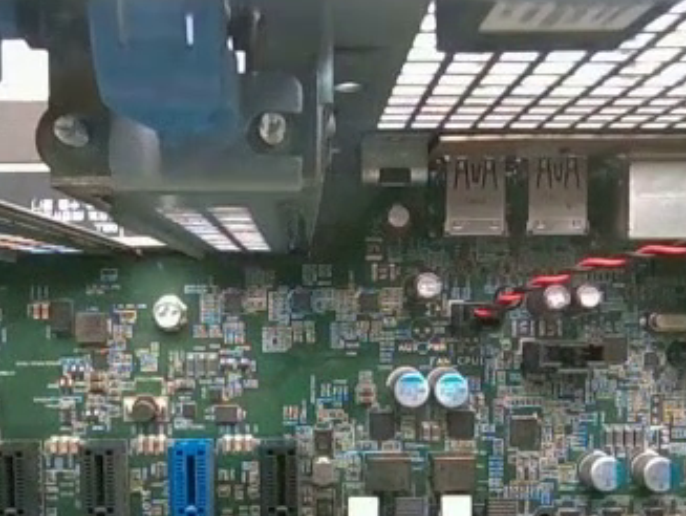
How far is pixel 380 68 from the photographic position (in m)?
0.119

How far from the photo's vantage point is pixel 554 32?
67 mm

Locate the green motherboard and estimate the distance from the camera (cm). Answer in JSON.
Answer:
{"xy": [173, 378], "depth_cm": 19.3}

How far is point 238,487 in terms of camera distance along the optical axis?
0.193 m

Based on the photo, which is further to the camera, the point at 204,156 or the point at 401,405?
the point at 401,405

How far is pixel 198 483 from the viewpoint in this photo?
183 mm

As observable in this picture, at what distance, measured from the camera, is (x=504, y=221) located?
183 millimetres

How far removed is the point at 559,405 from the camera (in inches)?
7.76

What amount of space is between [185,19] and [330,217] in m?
0.125

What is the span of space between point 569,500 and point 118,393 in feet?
0.365

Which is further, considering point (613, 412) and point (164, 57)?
point (613, 412)

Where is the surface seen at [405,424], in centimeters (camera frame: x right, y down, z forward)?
(1.5, 4.0, 19.5)

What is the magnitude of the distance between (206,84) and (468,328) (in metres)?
0.119

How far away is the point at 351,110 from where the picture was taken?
14.1cm

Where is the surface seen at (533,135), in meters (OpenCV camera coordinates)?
(0.037, -0.023, 0.164)

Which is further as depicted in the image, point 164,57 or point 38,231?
point 38,231

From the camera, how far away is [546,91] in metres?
0.135

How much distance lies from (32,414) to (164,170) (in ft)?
0.417
